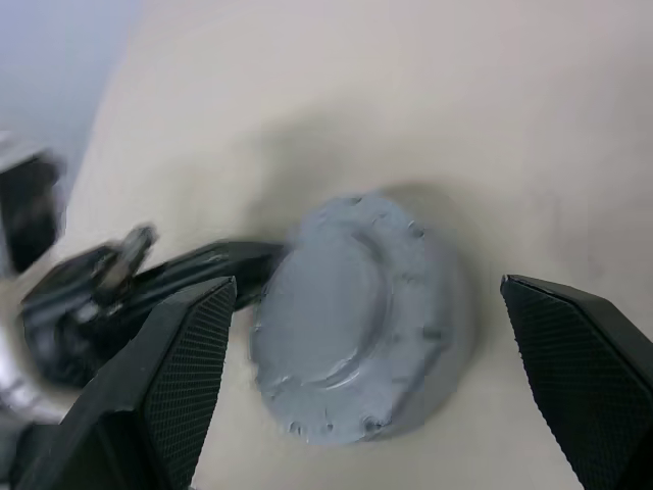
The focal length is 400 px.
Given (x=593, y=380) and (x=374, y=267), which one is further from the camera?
(x=374, y=267)

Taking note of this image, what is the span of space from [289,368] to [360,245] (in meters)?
0.048

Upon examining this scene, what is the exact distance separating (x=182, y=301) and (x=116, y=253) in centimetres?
10.6

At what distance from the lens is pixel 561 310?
0.077 metres

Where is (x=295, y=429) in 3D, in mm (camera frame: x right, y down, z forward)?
(-8, 60, 130)

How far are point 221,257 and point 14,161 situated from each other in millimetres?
79

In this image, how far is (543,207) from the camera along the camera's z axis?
0.460ft

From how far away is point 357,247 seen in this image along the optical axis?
136 mm

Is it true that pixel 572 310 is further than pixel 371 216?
No

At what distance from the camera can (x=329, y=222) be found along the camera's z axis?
0.499 feet

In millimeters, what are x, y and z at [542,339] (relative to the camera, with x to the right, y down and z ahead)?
(45, 19, 82)

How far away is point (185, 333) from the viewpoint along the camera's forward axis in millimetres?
71

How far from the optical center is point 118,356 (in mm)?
66

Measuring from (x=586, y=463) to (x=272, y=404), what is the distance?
9.7 cm

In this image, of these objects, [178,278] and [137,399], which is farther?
[178,278]

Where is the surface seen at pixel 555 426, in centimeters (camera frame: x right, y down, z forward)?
(4.5, 3.5, 7.6)

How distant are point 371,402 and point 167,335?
6.8 centimetres

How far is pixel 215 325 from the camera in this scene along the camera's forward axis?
8.8 centimetres

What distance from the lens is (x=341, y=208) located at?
15.3 cm

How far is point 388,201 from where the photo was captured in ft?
0.458
